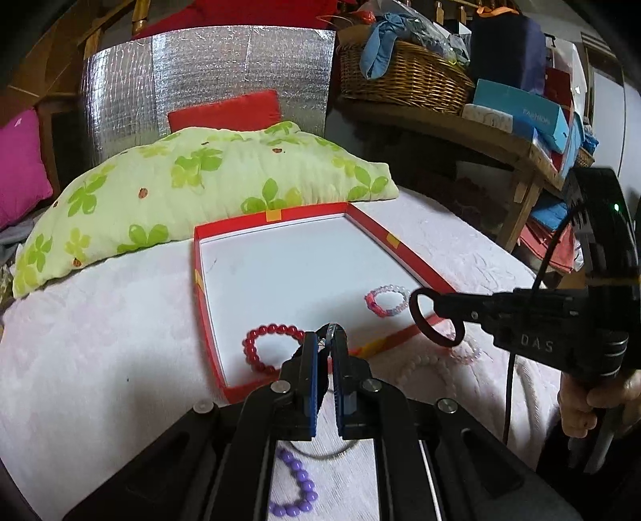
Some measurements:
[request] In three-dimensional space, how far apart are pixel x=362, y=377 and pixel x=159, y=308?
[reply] 10.3 inches
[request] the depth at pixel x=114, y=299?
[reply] 9.5 inches
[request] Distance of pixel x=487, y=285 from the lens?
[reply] 13.0 inches
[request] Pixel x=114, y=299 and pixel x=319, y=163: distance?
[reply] 16.7 inches
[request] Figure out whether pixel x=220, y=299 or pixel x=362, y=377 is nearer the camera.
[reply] Pixel x=362, y=377
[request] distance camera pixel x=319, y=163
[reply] 17.6 inches
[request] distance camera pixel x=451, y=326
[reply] 10.1 inches
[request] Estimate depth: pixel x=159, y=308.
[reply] 9.6 inches
